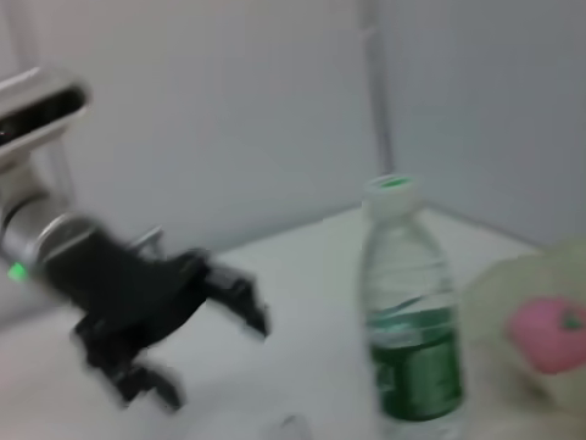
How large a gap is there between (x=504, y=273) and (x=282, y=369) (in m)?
0.203

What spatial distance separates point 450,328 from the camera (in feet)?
1.471

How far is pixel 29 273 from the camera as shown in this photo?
49.5cm

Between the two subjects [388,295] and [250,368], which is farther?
[250,368]

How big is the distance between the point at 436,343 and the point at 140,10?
58.9 centimetres

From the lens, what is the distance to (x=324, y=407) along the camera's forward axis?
21.97 inches

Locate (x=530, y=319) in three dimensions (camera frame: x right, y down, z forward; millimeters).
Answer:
(163, 69, 500)

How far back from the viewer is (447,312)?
1.465 feet

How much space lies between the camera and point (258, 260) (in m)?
0.894

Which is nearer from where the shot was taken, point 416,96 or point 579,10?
point 579,10

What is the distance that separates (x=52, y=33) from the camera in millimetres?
845

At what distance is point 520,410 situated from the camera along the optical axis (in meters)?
0.500

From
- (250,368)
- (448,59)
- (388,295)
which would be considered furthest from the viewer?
(448,59)

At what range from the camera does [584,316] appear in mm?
494

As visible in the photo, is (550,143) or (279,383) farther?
(550,143)

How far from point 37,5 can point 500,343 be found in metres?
0.624

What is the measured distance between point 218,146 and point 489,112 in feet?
1.131

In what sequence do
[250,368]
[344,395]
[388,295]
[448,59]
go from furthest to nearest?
1. [448,59]
2. [250,368]
3. [344,395]
4. [388,295]

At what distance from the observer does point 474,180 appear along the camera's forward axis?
0.834 metres

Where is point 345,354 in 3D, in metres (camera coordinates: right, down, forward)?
(0.045, 0.115, 0.630)

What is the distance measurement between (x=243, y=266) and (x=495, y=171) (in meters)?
0.314

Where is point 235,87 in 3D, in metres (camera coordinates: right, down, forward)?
(-0.071, -0.165, 0.926)

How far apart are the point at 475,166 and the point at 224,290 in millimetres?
430
